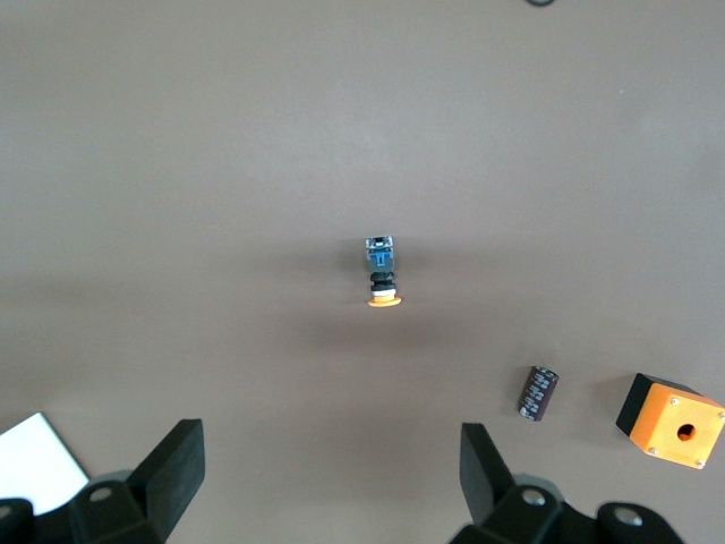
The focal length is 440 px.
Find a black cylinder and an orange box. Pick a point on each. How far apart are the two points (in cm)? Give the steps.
Black cylinder: at (538, 391), depth ≈ 53.3 cm
Orange box: at (670, 419), depth ≈ 49.7 cm
Offset in the image plane ≈ 13.9 cm
Depth offset = 53.3 - 49.7 = 3.6 cm
Total distance = √(offset in the image plane² + depth offset²) = √(13.9² + 3.6²) = 14.4 cm
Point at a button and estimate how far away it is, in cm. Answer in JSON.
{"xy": [383, 272], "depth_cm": 50.7}
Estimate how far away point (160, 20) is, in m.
0.486
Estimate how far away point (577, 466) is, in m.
0.576
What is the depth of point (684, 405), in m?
0.493
